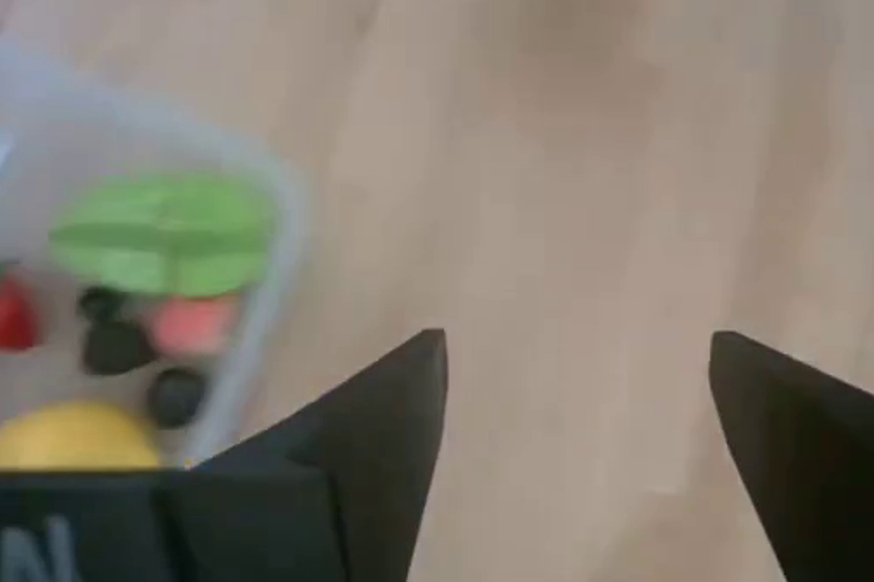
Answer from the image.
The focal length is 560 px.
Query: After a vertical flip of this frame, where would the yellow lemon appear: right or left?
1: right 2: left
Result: 2
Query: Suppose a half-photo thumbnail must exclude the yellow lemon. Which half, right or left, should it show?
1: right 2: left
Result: 1
